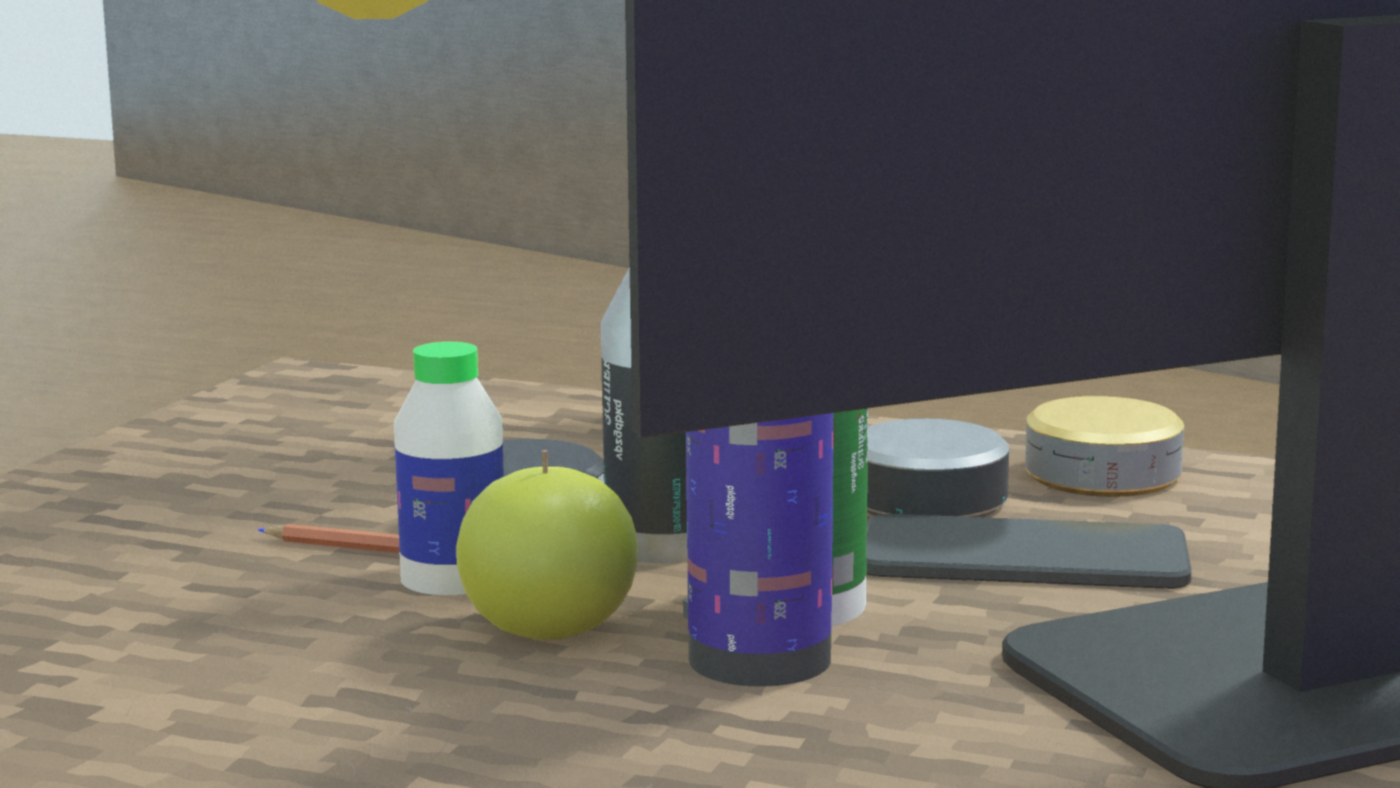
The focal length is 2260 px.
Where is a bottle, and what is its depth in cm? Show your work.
Pixel: (442, 462)
Edges: (445, 342), (454, 594)
Size in pixels = √((454 − 445)² + (594 − 342)²) = 252 px
Real size ≈ 11.9 cm
Depth = focal length × real size / size in pixels = 2260 × 11.9 / 252 = 106.7 cm
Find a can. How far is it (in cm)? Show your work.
Pixel: (1104, 446)
Edges: (1026, 443), (1182, 449)
Size in pixels = √((1182 − 1026)² + (449 − 443)²) = 156 px
Real size ≈ 8.3 cm
Depth = focal length × real size / size in pixels = 2260 × 8.3 / 156 = 120.2 cm
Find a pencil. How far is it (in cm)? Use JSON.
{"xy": [335, 537], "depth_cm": 113.9}
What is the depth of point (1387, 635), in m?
0.937
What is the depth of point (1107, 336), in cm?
87.7
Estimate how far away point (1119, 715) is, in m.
0.903
